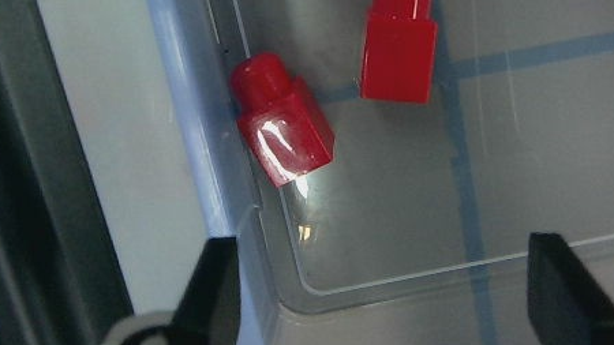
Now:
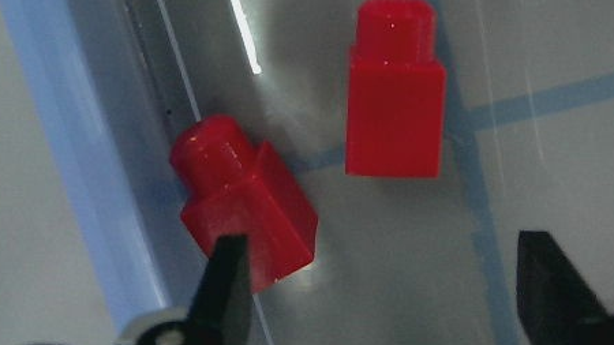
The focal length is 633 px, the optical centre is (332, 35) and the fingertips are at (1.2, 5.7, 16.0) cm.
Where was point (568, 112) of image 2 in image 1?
[530, 69]
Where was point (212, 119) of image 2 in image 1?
[261, 55]
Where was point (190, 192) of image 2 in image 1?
[243, 107]
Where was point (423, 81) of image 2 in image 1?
[420, 31]
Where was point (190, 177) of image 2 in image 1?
[243, 97]
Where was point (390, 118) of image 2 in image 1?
[394, 58]
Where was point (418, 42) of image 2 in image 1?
[418, 5]
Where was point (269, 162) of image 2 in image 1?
[301, 91]
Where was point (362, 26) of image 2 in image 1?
out of view
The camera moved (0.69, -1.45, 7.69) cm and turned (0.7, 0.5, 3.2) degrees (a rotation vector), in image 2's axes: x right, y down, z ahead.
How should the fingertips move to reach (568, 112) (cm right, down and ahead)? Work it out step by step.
In image 1: (530, 69)
Lens distortion: small
With the camera's turn undone = (530, 69) rotated by (-0.7, -0.5, -3.2) degrees = (526, 66)
Parallax in y = 66 - 112 = -46 px
Pixels from centre = 66 - 35 = 31 px
Depth = (focal length * move down - pixels from centre * move ahead) / parallax = (633 * (-1.45) - 31 * 7.69) / (-46) = (-917.85 - 238.39) / (-46) = -1156.24 / (-46) = 25.1 cm
Right of the camera = (x - centre x) * depth / focal length = (568 - 332) * 25.1 / 633 = 9.4 cm
Down from the camera = (y - centre y) * depth / focal length = (112 - 35) * 25.1 / 633 = 3.1 cm
Offset = (right, down, depth) - fingertips = (9.4, 3.1, 25.1) - (1.2, 5.7, 16.0) = (8.2, -2.6, 9.1) cm
If I closed now, would that point be between the fingertips? no
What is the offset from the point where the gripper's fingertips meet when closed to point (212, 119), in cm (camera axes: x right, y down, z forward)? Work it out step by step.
In image 1: (261, 55)
Lens distortion: small
With the camera's turn undone = (261, 55) rotated by (-0.7, -0.5, -3.2) degrees = (257, 67)
Parallax in y = 67 - 119 = -52 px
Pixels from centre = 67 - 35 = 32 px
Depth = (focal length * move down - pixels from centre * move ahead) / parallax = (633 * (-1.45) - 32 * 7.69) / (-52) = (-917.85 - 246.08) / (-52) = -1163.93 / (-52) = 22.4 cm
Right of the camera = (x - centre x) * depth / focal length = (212 - 332) * 22.4 / 633 = -4.2 cm
Down from the camera = (y - centre y) * depth / focal length = (119 - 35) * 22.4 / 633 = 3.0 cm
Offset = (right, down, depth) - fingertips = (-4.2, 3.0, 22.4) - (1.2, 5.7, 16.0) = (-5.4, -2.7, 6.4) cm
If I closed now, would that point be between the fingertips? no
